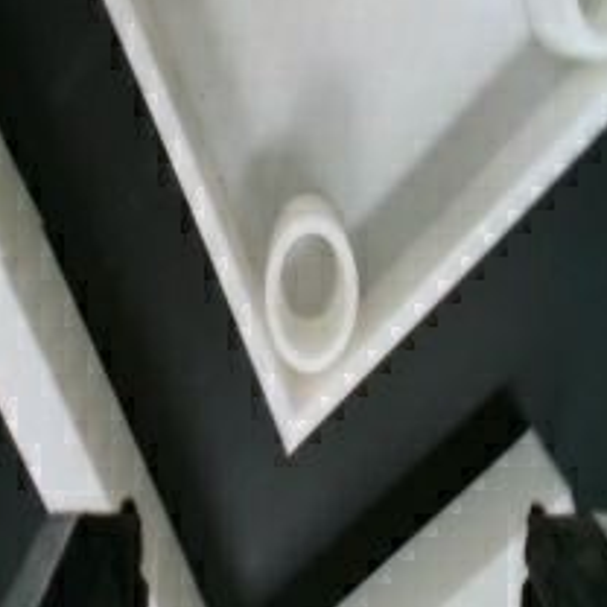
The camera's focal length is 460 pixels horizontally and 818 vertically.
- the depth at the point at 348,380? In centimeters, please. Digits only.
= 17.1
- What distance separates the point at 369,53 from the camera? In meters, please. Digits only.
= 0.176
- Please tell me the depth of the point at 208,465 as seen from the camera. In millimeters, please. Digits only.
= 200
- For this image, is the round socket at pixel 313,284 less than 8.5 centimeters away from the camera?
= nope
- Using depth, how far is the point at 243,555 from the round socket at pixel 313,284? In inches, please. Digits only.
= 3.1
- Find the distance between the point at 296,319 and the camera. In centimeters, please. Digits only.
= 18.4
